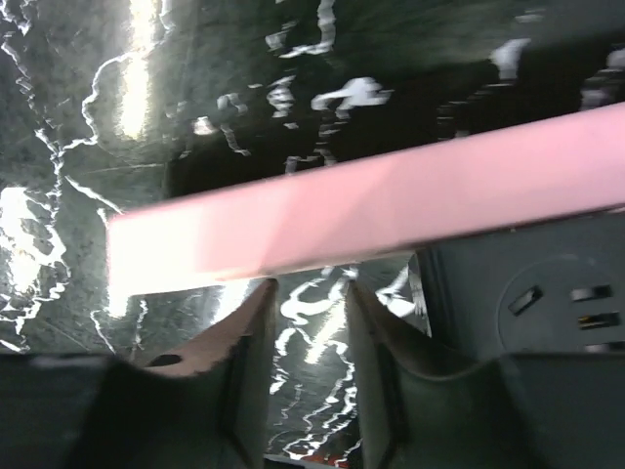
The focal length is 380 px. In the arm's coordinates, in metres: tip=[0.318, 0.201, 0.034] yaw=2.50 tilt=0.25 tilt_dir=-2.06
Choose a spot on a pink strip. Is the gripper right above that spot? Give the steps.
Pink strip: pixel (346, 212)
Spot straight below the gripper: (314, 247)
Error right in the picture ~ 0.011 m
Error up in the picture ~ 0.042 m
Picture right, in the arm's axes = (cos(yaw), sin(yaw)) = (cos(2.50), sin(2.50)) = (-0.801, 0.598)
Picture up, in the arm's axes = (-sin(yaw), cos(yaw)) = (-0.598, -0.801)
Move = error right * picture right + error up * picture up = 0.011 * (-0.801, 0.598) + 0.042 * (-0.598, -0.801) = (-0.034, -0.027) m
New position = tip + move = (0.318, 0.201) + (-0.034, -0.027) = (0.284, 0.174) m
Length of the move = sqrt((-0.034)**2 + (-0.027)**2) = 0.043 m
Lined up (within 0.02 m)? 0.043 >= 0.02, so no
